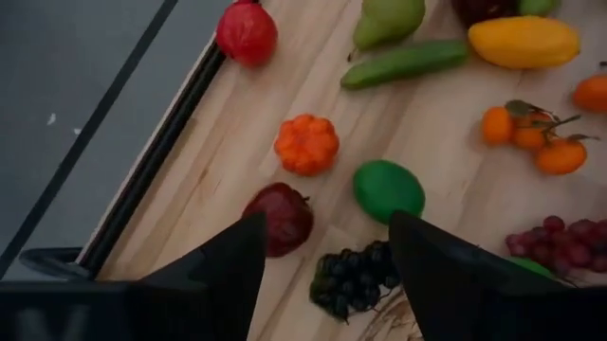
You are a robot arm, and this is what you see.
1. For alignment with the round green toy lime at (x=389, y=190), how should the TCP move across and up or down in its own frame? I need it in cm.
8 cm to the right / 7 cm down.
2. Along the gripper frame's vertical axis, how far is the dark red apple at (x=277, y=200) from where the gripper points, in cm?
9 cm down.
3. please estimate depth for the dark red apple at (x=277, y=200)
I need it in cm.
34 cm.
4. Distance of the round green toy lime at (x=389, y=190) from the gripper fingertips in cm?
23 cm.
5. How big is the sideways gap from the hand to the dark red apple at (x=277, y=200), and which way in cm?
4 cm to the left.
